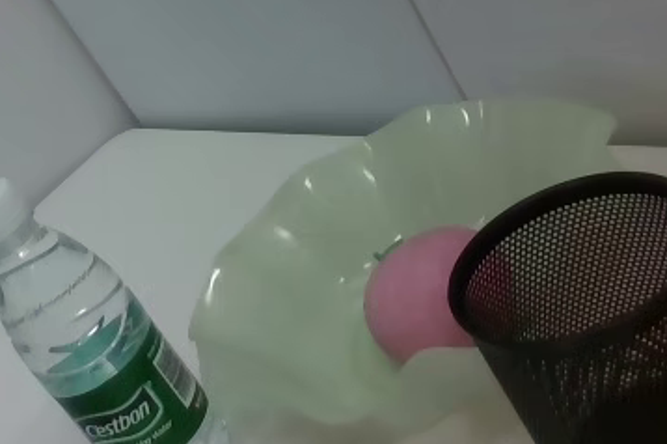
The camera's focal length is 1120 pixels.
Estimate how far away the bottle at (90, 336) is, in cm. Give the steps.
True size ≈ 5.8 cm
Opposite edges: (37, 379), (137, 301)
Size in pixels = √((137 − 37)² + (379 − 301)²) = 127 px
Depth = focal length × true size ÷ size in pixels = 1120 × 5.8 ÷ 127 = 51.1 cm
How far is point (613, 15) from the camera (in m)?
0.537
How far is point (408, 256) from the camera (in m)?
0.498
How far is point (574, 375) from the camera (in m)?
0.341
